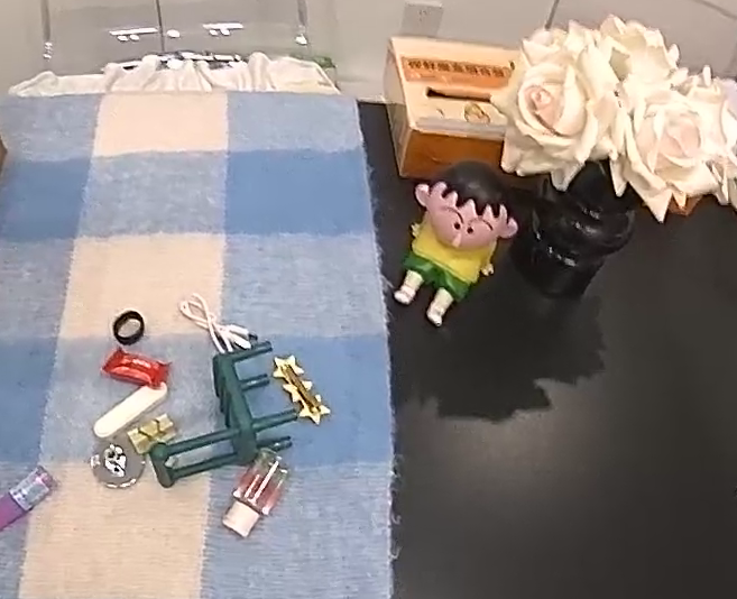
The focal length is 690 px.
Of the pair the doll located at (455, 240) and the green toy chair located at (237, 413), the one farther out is the doll.
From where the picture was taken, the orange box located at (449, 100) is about 635 millimetres away.
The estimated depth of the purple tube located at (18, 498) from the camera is 418 millimetres.
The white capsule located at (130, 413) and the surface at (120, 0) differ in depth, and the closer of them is the white capsule located at (130, 413).
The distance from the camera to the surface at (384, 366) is 540 millimetres.
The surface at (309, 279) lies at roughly 572 millimetres from the camera.
